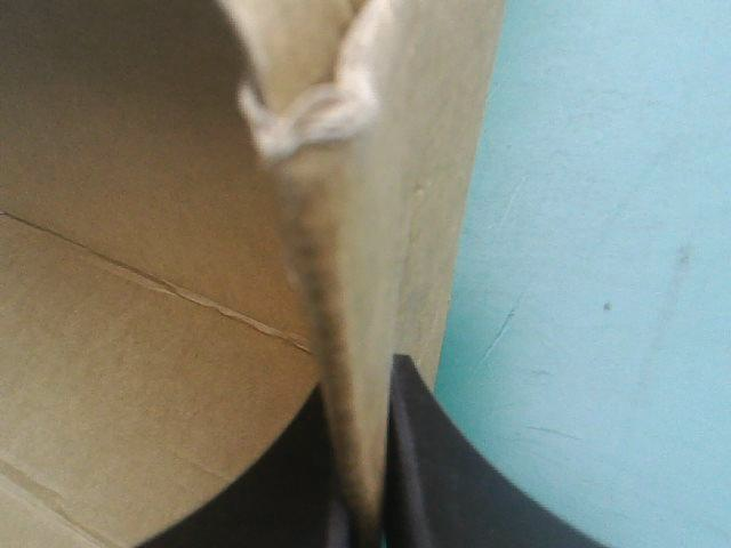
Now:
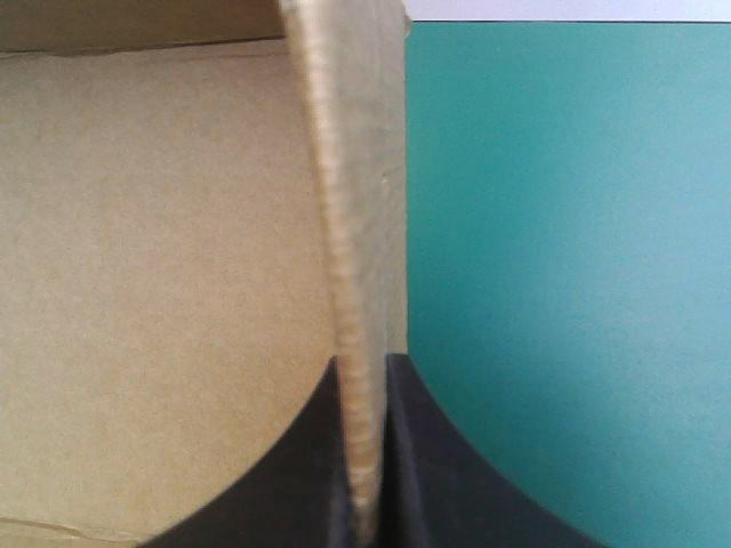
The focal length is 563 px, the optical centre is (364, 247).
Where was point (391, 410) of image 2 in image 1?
on the gripper
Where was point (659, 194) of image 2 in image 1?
out of view
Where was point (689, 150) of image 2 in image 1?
out of view
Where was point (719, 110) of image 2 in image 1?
out of view
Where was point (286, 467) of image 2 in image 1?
on the gripper
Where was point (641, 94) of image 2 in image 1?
out of view
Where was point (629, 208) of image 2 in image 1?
out of view
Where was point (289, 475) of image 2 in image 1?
on the gripper
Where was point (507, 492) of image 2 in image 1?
on the gripper
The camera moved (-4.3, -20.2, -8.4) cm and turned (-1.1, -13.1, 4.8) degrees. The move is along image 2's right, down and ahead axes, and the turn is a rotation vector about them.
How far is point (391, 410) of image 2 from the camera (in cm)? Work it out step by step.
Same point in image 1: it moves with the camera, so can't triangulate
Depth by eye ~ 9.5 cm
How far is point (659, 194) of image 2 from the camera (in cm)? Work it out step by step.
Same point in image 1: out of view, so can't triangulate
Depth by eye ~ 38.6 cm
